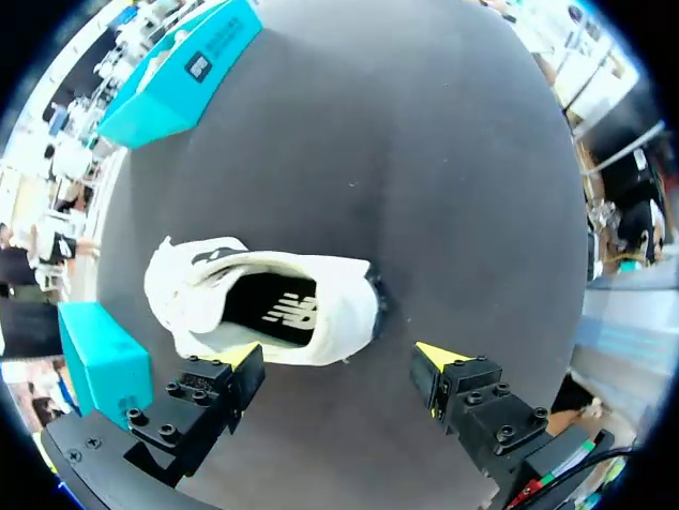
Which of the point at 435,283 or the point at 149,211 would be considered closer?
the point at 435,283

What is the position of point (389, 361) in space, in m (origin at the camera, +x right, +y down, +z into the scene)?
(0.051, 0.108, 0.208)

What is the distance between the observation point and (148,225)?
0.290 m

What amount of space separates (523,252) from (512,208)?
0.170ft

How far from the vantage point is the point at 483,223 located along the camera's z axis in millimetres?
207

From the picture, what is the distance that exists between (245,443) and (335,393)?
178 mm

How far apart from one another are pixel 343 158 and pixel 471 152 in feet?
0.507

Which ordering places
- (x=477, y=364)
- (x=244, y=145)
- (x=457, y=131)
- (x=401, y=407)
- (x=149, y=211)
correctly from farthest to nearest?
(x=149, y=211), (x=244, y=145), (x=457, y=131), (x=401, y=407), (x=477, y=364)

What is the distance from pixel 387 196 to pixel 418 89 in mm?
176

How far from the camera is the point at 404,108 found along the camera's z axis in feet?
0.773

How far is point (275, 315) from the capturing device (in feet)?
0.622

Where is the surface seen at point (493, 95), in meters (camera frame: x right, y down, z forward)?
(0.229, -0.240, 0.216)

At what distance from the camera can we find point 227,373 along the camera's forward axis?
0.068 m

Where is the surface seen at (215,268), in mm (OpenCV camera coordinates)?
(-94, 10, 153)

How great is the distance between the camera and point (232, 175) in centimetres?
26.4

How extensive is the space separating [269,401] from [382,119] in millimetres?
369

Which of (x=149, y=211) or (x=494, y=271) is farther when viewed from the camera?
(x=149, y=211)

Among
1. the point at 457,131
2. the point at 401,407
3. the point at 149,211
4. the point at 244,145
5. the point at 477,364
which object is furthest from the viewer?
the point at 149,211

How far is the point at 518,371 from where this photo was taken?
179 mm

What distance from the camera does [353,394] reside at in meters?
0.209

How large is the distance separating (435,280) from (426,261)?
2.0cm

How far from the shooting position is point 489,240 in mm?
204
